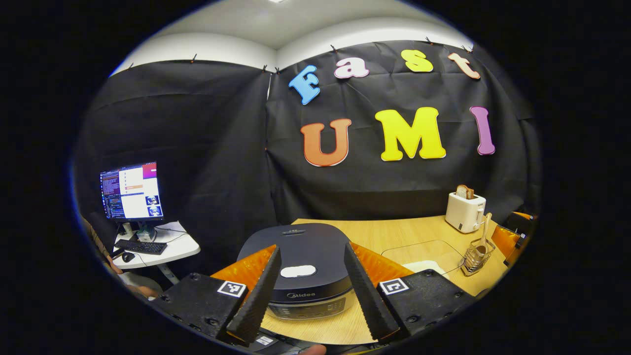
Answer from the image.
Q1. How far into the scene is pixel (250, 268), counting from the camera?
A1. Around 3.5 inches

Q2. What is the depth value of pixel (229, 249)?
A2. Around 33.5 inches

Q3. Which is the more faraway one, pixel (304, 126) or pixel (417, 207)?
A3. Pixel (304, 126)

Q4. Between pixel (426, 87) and pixel (256, 202), which is nearer the lens?
A4. Pixel (426, 87)

Q5. Checking: how far is pixel (319, 162) from my camera right now?
A5. Around 34.1 inches

Q6. What's the spatial distance between pixel (417, 207) and pixel (426, 87)?
A6. Around 27.6 inches

